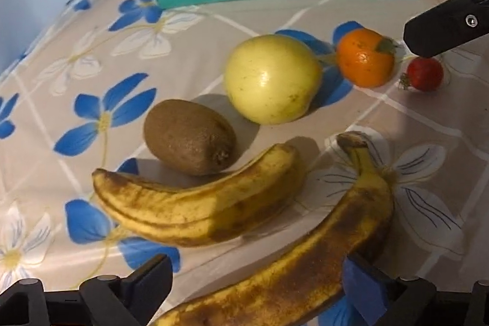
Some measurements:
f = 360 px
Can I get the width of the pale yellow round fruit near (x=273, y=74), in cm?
6.0 cm.
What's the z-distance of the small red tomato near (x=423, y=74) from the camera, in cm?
22.1 cm.
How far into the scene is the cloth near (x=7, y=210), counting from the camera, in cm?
27.3 cm.
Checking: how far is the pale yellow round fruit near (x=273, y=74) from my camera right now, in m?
0.210 m.
